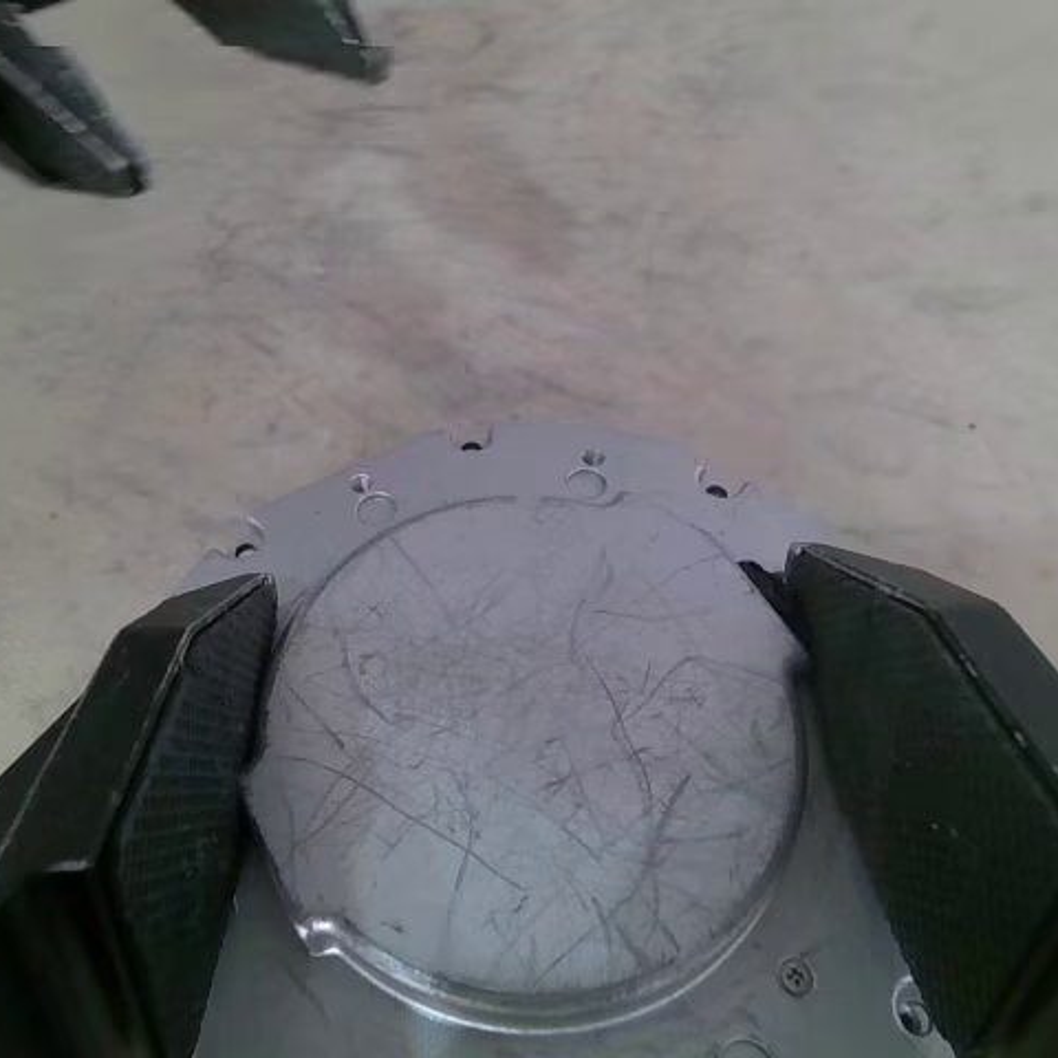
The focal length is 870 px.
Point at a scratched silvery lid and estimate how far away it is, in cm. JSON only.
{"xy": [525, 781], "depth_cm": 8.5}
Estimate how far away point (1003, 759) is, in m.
0.062
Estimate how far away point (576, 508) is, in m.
0.106
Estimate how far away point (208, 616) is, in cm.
8.4
